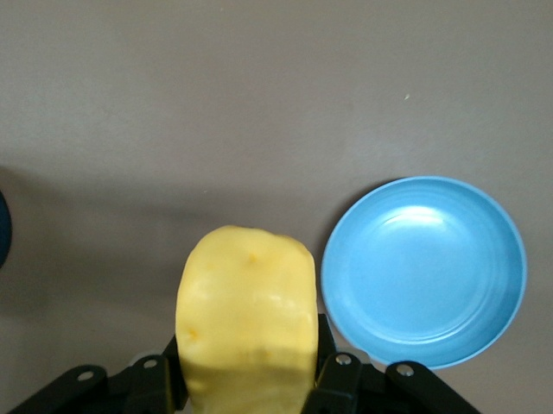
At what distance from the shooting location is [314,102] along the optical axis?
13.34 inches

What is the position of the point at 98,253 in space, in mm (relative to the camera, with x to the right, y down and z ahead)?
(-199, 50, 368)

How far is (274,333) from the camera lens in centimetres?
11.4

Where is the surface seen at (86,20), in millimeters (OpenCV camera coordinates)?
(-200, -197, 346)

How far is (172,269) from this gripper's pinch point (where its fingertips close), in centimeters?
22.6

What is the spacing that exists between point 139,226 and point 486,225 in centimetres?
35.7

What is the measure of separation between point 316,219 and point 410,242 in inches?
3.85

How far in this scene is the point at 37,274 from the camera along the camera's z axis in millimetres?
374

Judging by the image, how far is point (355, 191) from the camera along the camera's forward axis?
34.3 cm

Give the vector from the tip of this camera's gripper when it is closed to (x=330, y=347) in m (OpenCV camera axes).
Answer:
(0.030, -0.008, -0.040)

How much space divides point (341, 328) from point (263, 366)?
0.793ft

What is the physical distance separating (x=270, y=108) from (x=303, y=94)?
0.037 m

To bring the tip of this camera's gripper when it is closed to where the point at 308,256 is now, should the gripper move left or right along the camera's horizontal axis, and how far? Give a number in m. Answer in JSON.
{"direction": "right", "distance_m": 0.023}

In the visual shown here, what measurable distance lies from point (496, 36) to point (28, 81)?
48.3 centimetres

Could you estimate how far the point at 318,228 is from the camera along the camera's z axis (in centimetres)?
34.9

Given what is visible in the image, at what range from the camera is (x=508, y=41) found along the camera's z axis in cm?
32.2

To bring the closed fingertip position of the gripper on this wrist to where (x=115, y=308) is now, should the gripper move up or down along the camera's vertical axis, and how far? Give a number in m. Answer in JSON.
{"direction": "down", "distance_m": 0.052}

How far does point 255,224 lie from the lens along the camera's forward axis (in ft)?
1.159

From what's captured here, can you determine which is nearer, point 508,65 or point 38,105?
point 508,65

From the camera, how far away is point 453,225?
0.333 m

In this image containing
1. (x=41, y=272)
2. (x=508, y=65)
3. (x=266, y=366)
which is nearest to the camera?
(x=266, y=366)

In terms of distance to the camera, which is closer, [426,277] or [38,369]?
[426,277]

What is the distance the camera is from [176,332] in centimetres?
11.8

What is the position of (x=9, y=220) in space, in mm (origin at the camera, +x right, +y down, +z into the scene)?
(-300, 13, 370)

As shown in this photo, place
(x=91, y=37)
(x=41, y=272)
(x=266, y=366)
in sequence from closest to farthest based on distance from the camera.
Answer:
1. (x=266, y=366)
2. (x=91, y=37)
3. (x=41, y=272)

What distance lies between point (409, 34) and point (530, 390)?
0.390 m
